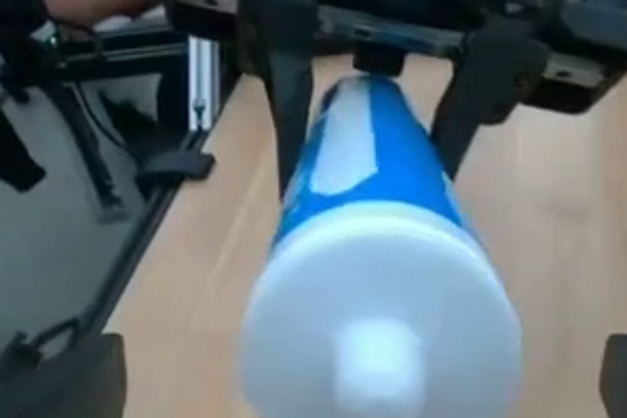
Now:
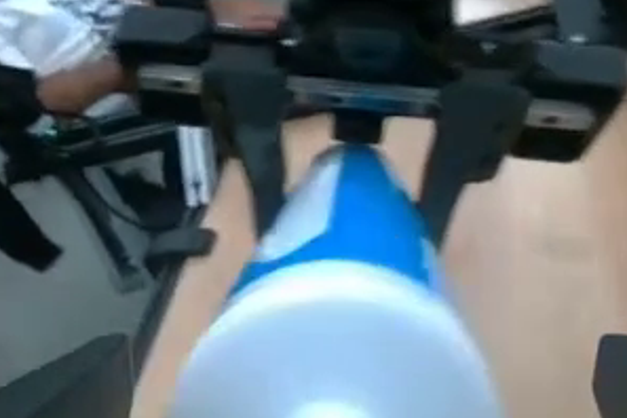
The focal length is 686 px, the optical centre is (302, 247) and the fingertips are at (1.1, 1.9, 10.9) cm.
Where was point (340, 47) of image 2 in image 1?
out of view
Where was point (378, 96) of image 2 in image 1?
[404, 33]
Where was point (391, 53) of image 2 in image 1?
out of view
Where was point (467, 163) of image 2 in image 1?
[483, 107]
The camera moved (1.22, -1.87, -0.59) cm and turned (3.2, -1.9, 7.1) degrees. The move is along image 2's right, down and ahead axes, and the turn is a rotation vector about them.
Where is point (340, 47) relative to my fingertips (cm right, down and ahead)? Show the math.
Same point in image 1: out of view, so can't triangulate
Estimated depth ≈ 24.8 cm
Right of the camera = (x − centre x) × depth / focal length = (340 − 302) × 24.8 / 686 = 1.4 cm
Down from the camera = (y − centre y) × depth / focal length = (47 − 247) × 24.8 / 686 = -7.2 cm
From the fingertips = (right, down, depth) − fingertips = (1.4, -7.2, 24.8) − (1.1, 1.9, 10.9) = (0.3, -9.1, 13.9) cm
Would closing now pinch that exact spot? no
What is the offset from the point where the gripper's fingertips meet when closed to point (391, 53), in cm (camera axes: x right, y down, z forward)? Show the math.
Same point in image 1: out of view, so can't triangulate
Estimated depth ≈ 24.7 cm
Right of the camera = (x − centre x) × depth / focal length = (391 − 302) × 24.7 / 686 = 3.2 cm
Down from the camera = (y − centre y) × depth / focal length = (53 − 247) × 24.7 / 686 = -7.0 cm
From the fingertips = (right, down, depth) − fingertips = (3.2, -7.0, 24.7) − (1.1, 1.9, 10.9) = (2.1, -8.9, 13.8) cm
Would closing now pinch that exact spot? no
